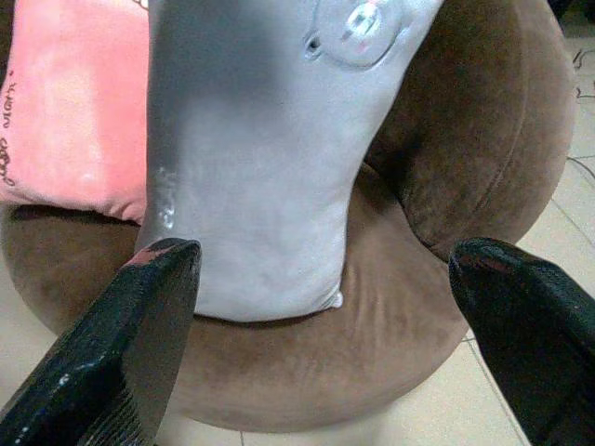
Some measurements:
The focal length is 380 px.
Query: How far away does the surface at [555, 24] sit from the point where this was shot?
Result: 0.427 meters
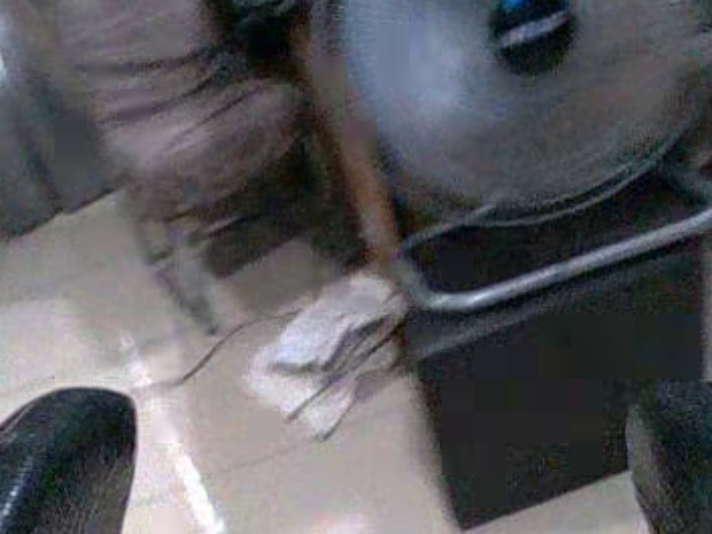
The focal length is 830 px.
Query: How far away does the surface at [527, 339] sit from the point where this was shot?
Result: 0.958 meters
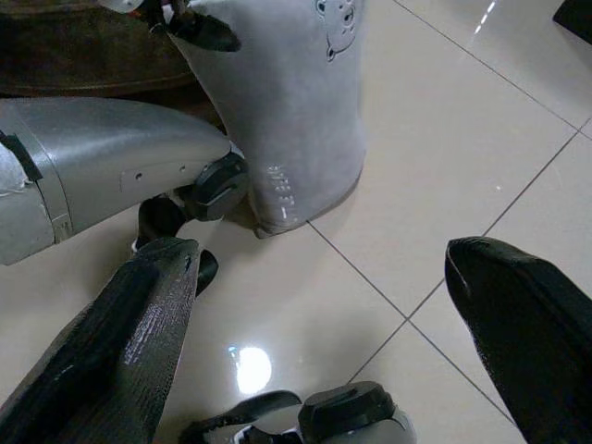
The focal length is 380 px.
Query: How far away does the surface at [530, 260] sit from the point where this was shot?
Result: 0.076 meters
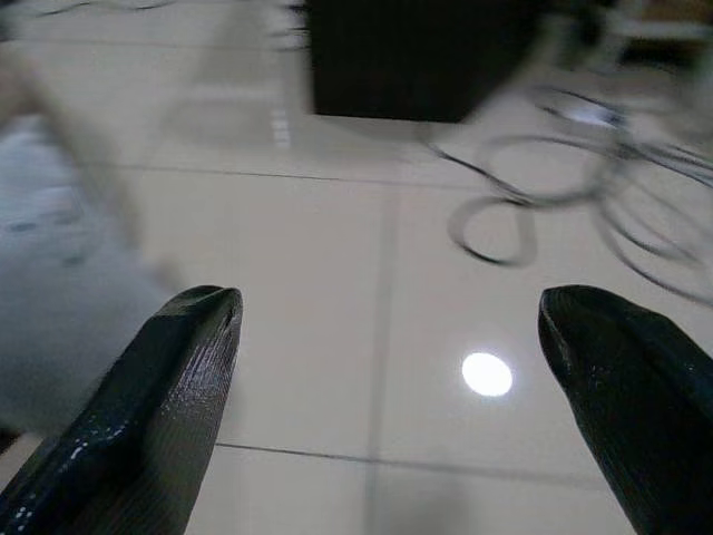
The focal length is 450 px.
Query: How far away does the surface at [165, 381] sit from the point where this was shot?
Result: 0.064 meters
